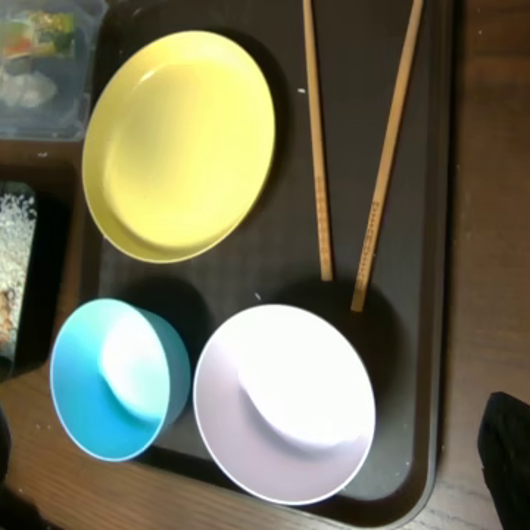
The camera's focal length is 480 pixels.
Looking at the black tray at pixel (259, 270), you'd find the gripper off to the left in this shot.
The black tray at pixel (259, 270) sits, compared with the light blue bowl at pixel (112, 432), to the right in the photo.
Along the image's vertical axis, the light blue bowl at pixel (112, 432) is displaced from the black tray at pixel (259, 270) in this direction: down.
